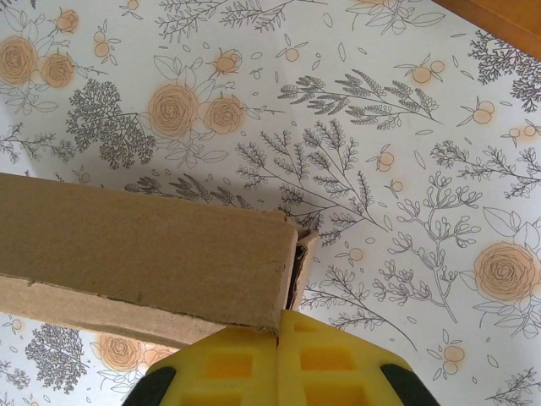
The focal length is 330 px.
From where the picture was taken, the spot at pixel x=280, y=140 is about 238 millimetres away.
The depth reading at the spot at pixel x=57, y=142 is 269 millimetres.
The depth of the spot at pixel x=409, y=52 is 222 millimetres.
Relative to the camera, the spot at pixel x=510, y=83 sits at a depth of 212 millimetres.
